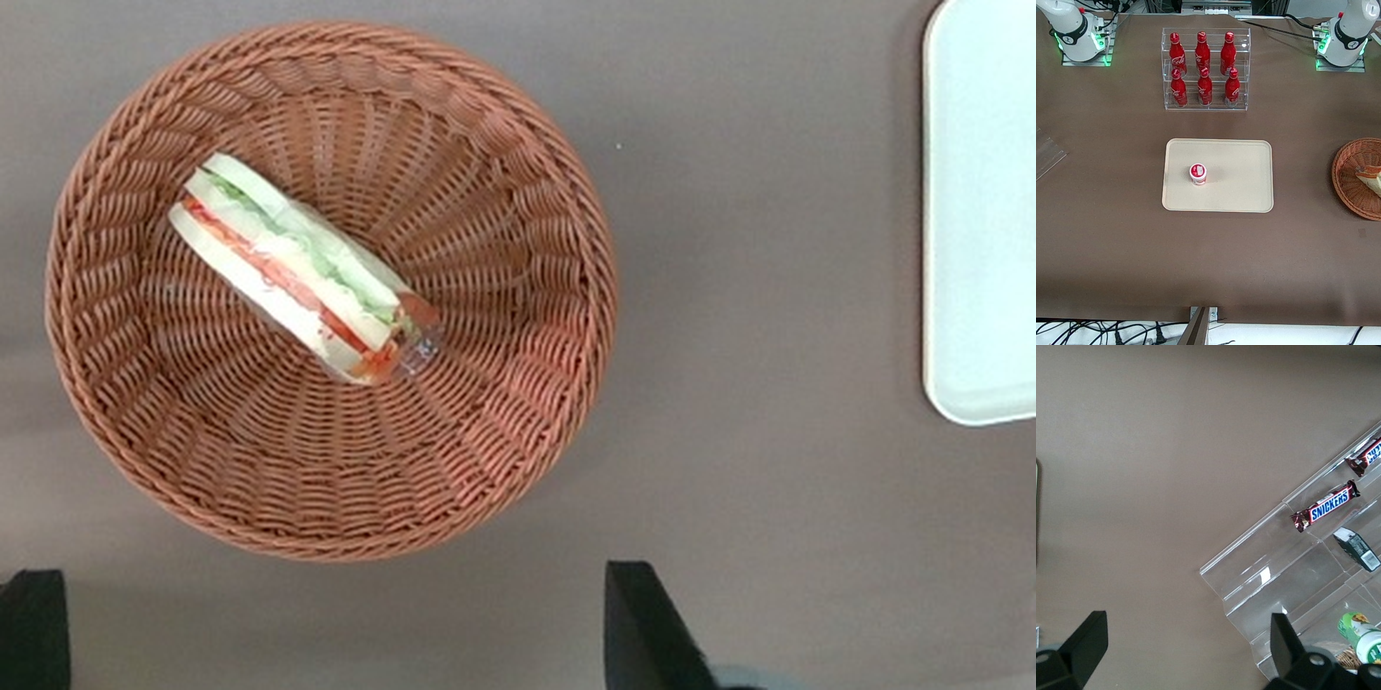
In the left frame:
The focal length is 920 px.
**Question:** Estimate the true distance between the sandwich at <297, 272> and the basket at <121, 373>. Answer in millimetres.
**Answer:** around 138 mm

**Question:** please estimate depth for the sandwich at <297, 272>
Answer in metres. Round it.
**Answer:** around 0.42 m

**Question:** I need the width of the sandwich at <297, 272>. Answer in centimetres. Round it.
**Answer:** around 5 cm

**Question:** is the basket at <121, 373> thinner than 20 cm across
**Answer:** no

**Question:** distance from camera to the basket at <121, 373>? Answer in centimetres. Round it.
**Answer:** around 49 cm

